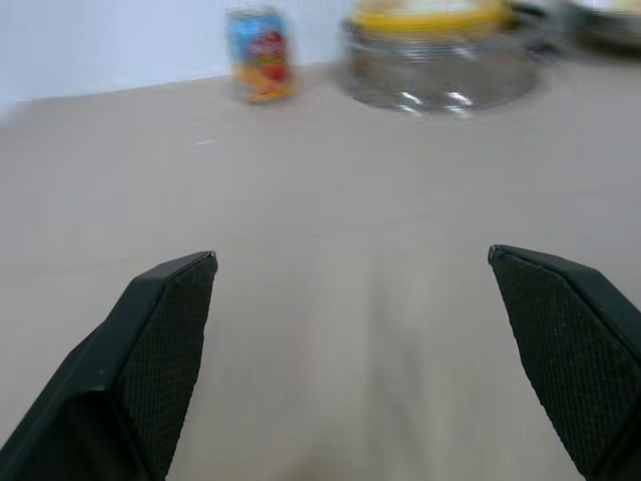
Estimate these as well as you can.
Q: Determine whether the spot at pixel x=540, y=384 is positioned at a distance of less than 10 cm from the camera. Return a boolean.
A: true
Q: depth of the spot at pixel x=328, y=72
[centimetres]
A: approx. 48.4 cm
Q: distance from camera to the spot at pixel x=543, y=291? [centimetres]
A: approx. 8.0 cm
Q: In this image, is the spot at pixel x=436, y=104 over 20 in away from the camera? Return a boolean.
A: false
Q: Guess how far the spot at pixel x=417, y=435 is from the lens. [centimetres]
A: approx. 15.1 cm
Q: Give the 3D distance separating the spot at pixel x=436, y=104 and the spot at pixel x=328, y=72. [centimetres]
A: approx. 16.3 cm
